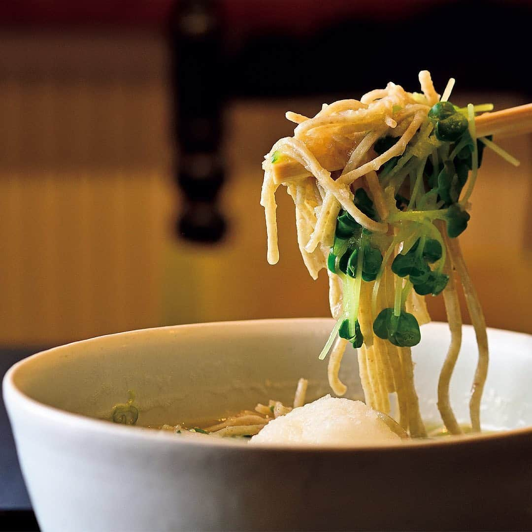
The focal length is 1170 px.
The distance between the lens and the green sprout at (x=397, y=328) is 0.375 metres.
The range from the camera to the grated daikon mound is 0.338 metres.
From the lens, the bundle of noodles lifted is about 0.368 metres away.
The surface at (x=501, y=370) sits 0.395 metres from the camera.
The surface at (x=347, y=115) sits 0.364 metres from the camera.
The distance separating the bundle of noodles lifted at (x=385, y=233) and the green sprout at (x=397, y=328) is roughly 0.031 metres.
